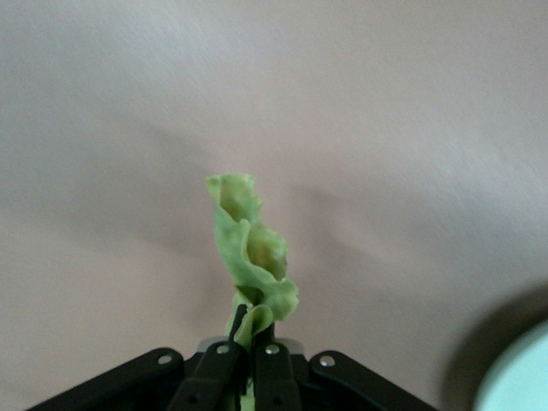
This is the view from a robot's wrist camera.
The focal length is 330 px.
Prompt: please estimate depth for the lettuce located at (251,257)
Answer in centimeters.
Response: 13.3

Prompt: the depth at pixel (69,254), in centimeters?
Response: 23.9

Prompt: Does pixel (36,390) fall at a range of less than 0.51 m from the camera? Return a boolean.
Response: true

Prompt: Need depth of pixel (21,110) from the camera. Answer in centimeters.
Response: 21.2

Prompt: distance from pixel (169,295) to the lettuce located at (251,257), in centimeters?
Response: 13.7

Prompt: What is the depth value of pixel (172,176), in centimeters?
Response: 21.9

